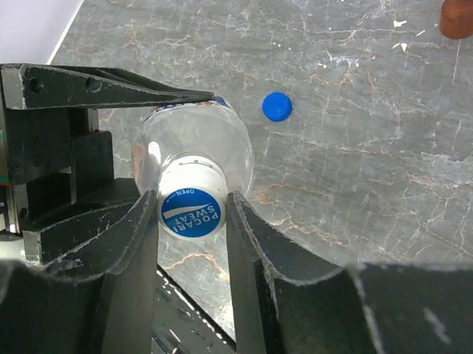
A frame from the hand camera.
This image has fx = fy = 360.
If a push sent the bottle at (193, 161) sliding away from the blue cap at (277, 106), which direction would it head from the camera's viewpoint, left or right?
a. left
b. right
a
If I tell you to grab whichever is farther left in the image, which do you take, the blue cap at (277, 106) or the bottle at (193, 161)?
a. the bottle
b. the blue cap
a
